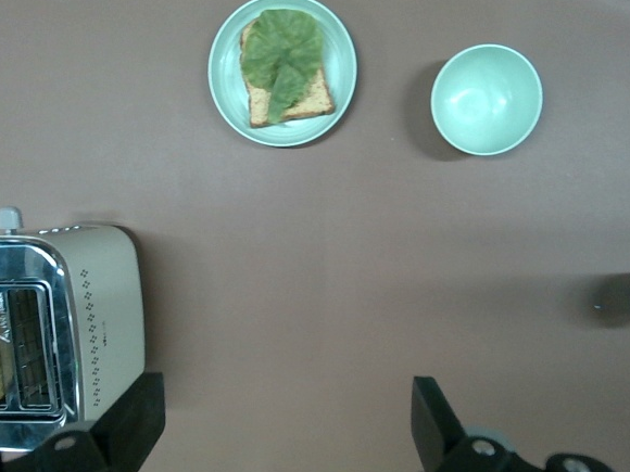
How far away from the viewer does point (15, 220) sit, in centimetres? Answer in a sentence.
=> In camera coordinates, point (15, 220) has a depth of 49.4 cm.
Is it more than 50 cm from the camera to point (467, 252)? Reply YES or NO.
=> YES.
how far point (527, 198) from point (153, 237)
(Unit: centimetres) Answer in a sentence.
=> Point (527, 198) and point (153, 237) sit about 53.9 cm from each other.
